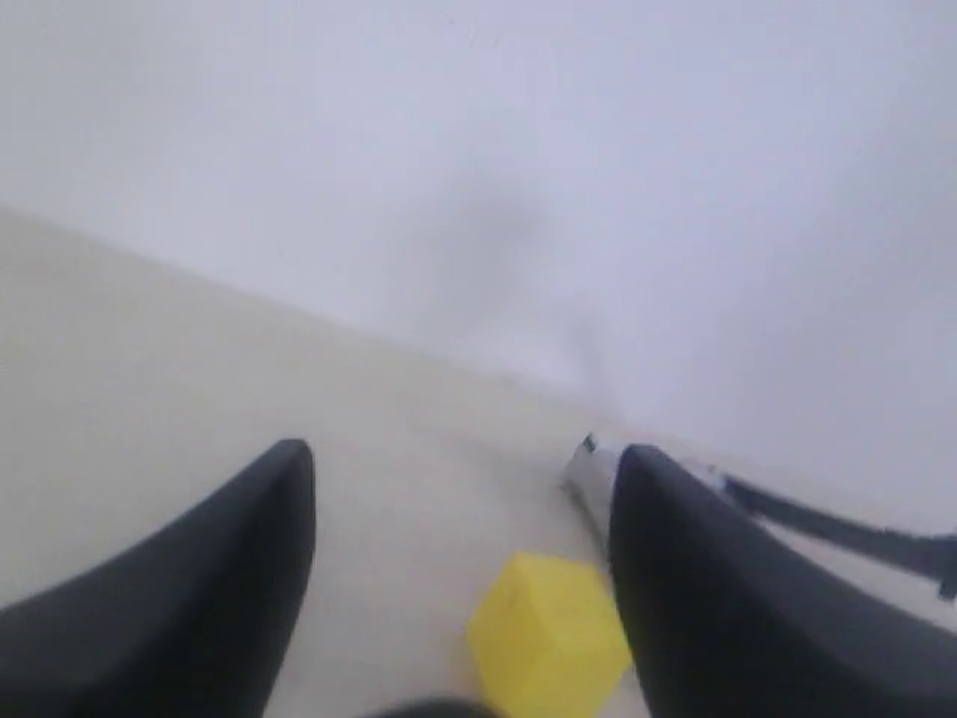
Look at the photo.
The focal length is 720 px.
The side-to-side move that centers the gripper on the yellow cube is 4 cm to the right.
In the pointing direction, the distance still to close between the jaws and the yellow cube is 19 cm.
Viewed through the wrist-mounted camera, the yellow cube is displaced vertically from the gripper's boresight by 21 cm down.
